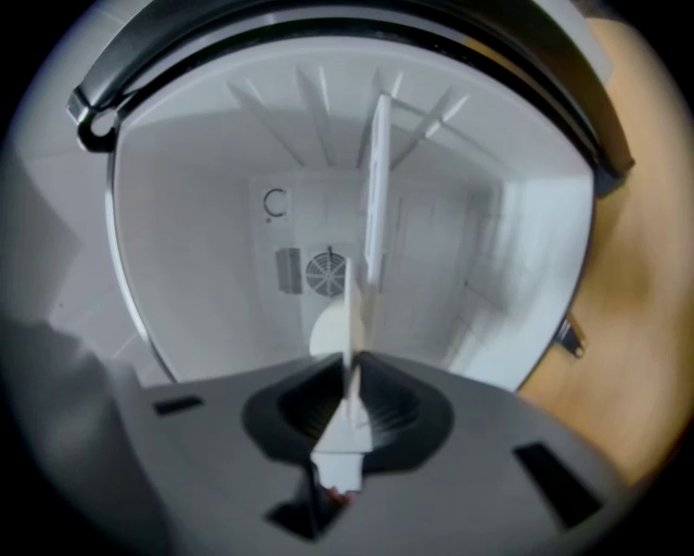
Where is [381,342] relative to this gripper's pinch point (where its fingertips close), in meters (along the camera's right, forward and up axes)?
(0.077, 0.234, -0.096)

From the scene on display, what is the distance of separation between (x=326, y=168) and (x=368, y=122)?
0.13 meters

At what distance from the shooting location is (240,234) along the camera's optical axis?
0.22 metres

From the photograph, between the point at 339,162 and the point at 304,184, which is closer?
the point at 339,162

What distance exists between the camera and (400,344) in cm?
33.9

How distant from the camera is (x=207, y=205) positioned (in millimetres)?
147

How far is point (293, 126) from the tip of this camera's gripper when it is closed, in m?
0.17

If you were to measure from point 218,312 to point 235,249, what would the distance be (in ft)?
0.31

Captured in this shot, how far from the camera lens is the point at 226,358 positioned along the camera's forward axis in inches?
7.14

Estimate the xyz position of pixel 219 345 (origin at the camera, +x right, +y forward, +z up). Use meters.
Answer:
(-0.171, 0.173, -0.094)

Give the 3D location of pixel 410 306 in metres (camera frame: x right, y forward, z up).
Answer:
(0.122, 0.311, -0.064)

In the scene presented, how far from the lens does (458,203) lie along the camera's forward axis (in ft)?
0.79

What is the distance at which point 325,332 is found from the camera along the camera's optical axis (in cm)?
13.8

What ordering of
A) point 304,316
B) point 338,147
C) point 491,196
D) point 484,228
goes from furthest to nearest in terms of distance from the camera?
point 304,316, point 484,228, point 491,196, point 338,147

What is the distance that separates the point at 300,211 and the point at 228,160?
126 mm

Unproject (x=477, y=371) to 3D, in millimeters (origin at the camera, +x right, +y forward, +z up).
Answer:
(211, 205, -160)

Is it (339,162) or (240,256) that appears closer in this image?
(339,162)

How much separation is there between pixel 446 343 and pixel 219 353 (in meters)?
0.40

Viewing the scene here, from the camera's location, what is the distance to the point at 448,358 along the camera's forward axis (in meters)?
0.28

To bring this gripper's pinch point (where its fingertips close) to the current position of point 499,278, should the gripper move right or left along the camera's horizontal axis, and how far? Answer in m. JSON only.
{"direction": "right", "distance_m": 0.222}

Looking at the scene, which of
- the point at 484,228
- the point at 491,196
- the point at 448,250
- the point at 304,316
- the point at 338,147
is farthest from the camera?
the point at 304,316

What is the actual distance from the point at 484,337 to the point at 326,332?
0.25 metres

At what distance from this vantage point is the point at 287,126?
96 millimetres

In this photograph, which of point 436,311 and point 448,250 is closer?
point 448,250

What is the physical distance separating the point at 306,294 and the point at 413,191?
0.26m

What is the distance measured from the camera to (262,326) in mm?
297

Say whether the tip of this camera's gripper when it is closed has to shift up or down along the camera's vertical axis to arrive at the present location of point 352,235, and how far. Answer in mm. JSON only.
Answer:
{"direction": "up", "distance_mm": 117}
